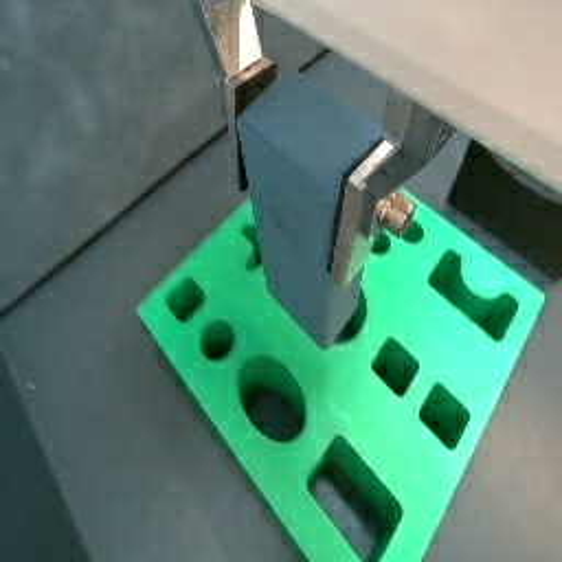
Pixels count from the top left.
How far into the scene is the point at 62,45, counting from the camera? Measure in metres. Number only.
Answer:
0.336
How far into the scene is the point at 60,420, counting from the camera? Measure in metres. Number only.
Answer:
0.286
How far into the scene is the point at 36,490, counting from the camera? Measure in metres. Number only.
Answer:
0.241
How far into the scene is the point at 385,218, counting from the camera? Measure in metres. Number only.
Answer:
0.115
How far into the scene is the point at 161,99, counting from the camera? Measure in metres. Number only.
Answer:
0.392
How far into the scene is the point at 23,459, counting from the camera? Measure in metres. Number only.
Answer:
0.250
